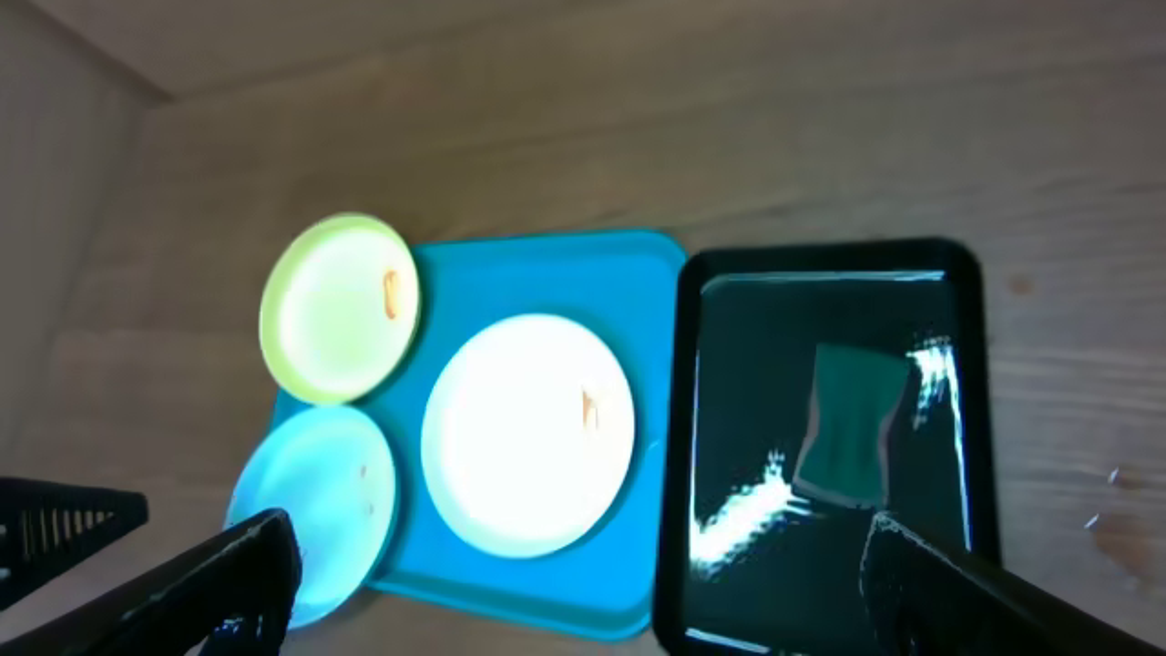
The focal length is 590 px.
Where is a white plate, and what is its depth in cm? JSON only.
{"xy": [529, 429], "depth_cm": 47.8}
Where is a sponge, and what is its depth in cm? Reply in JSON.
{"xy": [860, 376], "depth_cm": 39.3}
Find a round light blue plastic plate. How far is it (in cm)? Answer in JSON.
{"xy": [321, 474], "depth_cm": 54.4}
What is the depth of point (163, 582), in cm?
6.8
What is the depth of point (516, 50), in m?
0.631
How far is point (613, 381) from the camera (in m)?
0.456
